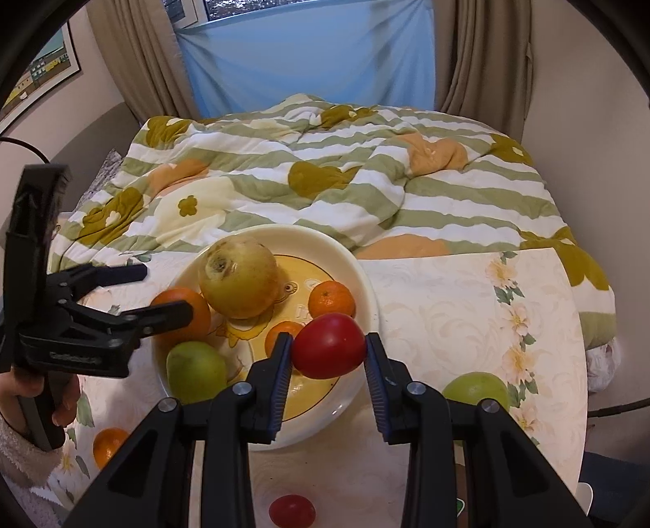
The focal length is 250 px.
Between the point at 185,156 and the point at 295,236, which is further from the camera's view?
the point at 185,156

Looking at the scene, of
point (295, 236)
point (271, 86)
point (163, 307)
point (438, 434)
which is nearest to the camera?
point (438, 434)

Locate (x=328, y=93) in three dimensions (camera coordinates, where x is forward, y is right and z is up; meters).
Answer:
(1.115, 0.014, 0.899)

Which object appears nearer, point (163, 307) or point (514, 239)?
point (163, 307)

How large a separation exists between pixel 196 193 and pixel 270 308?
22.36 inches

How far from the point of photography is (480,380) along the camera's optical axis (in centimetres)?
12.8

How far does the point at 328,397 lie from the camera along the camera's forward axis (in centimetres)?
16.6

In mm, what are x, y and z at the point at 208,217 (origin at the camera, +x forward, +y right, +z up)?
(620, -311, 127)

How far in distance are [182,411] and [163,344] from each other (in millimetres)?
149

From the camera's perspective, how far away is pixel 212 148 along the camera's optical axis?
71.8 centimetres

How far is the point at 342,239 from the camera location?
0.462 metres

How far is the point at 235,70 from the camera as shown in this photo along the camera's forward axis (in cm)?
102.2

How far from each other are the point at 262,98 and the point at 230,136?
0.660 meters

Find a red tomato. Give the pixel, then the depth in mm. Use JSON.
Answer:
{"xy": [328, 346], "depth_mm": 101}

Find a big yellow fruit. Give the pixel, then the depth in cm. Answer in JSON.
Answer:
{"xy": [240, 278], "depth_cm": 18.1}

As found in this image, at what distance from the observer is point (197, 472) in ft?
0.436

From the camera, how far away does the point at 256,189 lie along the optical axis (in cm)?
62.4

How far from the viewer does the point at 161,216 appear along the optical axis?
2.045 feet

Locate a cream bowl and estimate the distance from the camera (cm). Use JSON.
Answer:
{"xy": [363, 276], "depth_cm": 19.7}

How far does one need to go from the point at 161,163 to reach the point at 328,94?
0.889 metres

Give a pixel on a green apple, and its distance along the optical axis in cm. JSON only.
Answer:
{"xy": [197, 371], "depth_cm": 15.0}

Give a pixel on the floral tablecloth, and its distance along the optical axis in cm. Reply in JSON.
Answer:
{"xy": [450, 309], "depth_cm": 20.6}

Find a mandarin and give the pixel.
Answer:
(108, 445)
